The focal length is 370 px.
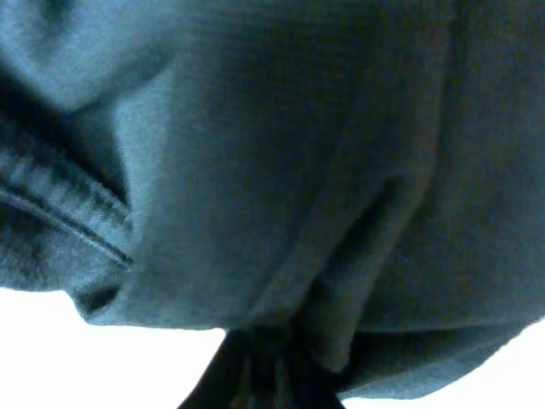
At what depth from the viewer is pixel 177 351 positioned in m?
0.168

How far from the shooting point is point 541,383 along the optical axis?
11.1cm

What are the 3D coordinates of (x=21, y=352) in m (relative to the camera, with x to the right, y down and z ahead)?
(-0.156, 0.092, 0.223)

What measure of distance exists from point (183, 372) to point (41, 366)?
0.365 feet

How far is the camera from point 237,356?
0.071 m

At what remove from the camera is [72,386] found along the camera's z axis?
0.210 metres

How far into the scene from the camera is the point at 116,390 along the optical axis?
7.64 inches

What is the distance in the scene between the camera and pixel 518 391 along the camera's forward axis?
0.375 ft

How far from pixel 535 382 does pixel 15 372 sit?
0.911ft

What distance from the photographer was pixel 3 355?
0.759 feet

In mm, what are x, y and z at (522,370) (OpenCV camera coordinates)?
(75, 50, 112)

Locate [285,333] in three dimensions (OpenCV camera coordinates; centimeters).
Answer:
(0.3, 2.8, 8.1)

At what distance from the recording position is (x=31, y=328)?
21.2cm

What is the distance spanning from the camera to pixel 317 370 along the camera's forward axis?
0.065 meters
